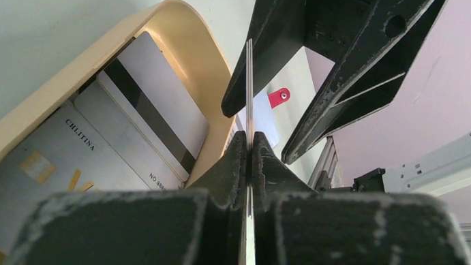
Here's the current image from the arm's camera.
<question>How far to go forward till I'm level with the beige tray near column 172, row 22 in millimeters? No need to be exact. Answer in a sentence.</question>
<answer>Looking down the gripper's axis, the fingertips are behind the beige tray near column 172, row 22 by 97 mm.</answer>
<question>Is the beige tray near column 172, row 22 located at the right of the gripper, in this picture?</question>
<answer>no</answer>
